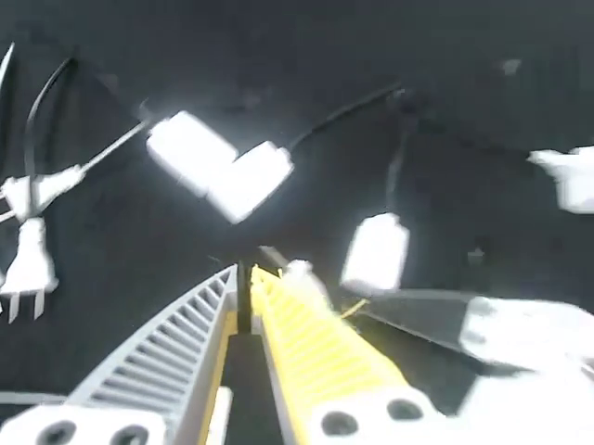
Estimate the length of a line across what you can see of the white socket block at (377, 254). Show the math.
True size ≈ 3.8 cm
Edges: (349, 248), (404, 260)
Size in the image = √((404 − 349)² + (260 − 248)²) = 56 px
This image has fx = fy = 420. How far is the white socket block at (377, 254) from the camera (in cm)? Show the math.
Depth = focal length × true size ÷ size in the image = 420 × 3.8 ÷ 56 = 28.5 cm
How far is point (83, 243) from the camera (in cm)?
25.8
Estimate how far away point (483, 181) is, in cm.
34.9
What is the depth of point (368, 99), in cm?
35.7
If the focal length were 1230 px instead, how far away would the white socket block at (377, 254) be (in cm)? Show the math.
Depth = focal length × true size ÷ size in the image = 1230 × 3.8 ÷ 56 = 83.5 cm
